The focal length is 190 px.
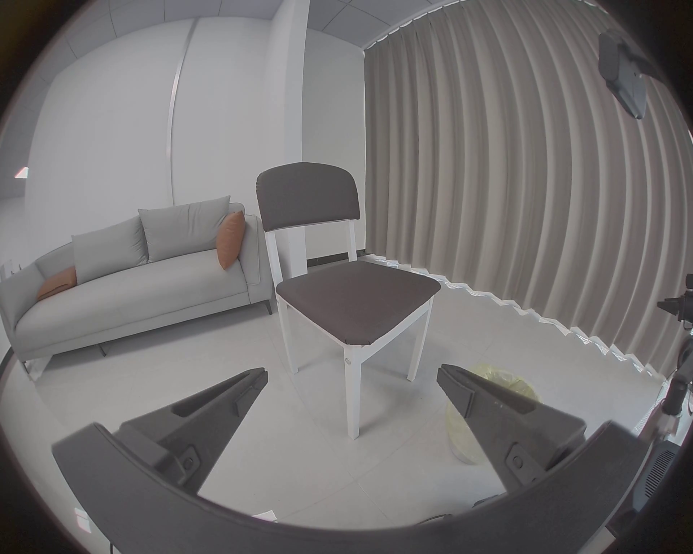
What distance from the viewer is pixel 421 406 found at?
56.0 centimetres

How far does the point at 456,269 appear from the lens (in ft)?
4.812

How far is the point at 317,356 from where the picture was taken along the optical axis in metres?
0.816

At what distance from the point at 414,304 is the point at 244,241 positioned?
0.934m

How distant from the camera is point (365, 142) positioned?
1.896 meters

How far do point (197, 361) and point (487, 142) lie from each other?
223.0 centimetres

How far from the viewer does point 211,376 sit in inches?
25.44

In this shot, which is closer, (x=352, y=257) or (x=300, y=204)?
(x=300, y=204)

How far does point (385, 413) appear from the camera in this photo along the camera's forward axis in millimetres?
550

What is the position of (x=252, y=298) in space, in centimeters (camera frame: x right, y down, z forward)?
(-55.4, 13.3, 101.6)

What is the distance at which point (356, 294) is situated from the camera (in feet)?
1.651

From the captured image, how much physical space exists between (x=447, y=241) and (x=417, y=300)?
4.451ft

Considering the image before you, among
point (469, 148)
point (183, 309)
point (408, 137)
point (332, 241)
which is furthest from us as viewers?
point (332, 241)

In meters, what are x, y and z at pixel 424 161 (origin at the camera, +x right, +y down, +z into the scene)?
(0.687, -1.023, 1.441)

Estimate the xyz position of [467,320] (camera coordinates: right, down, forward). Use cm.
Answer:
(73.0, 26.9, 100.6)

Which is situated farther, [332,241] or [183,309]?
[332,241]

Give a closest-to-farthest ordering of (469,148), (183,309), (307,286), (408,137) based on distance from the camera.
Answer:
1. (307,286)
2. (183,309)
3. (469,148)
4. (408,137)

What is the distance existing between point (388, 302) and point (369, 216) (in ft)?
6.307

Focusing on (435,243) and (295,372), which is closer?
(295,372)

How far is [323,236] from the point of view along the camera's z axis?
6.335 feet

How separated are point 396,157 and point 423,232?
82.3 centimetres

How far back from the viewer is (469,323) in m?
0.970

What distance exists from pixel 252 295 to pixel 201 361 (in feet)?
1.480
